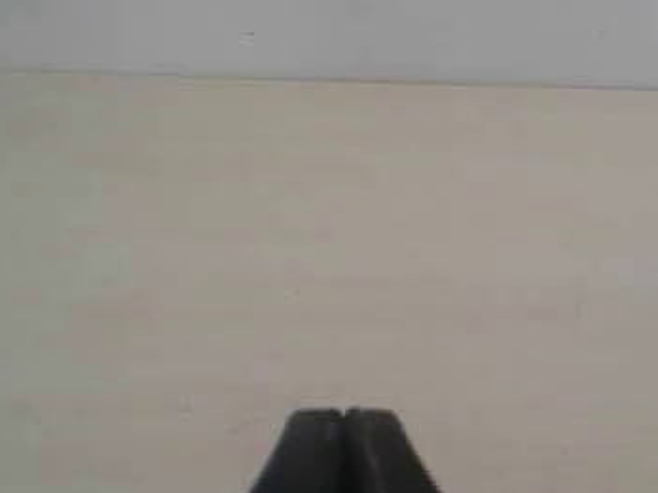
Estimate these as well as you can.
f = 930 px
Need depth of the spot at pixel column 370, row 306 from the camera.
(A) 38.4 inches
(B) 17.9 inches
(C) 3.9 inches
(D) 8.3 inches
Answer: B
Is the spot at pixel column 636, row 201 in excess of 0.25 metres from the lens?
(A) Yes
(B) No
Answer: A
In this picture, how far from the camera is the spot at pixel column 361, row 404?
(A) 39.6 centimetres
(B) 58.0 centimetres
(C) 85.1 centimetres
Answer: A
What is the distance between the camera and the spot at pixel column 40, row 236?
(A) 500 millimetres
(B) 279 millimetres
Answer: A
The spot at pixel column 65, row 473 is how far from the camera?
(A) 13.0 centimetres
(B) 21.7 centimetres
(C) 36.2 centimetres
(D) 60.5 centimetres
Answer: C
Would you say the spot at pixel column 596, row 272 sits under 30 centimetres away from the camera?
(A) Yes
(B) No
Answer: B
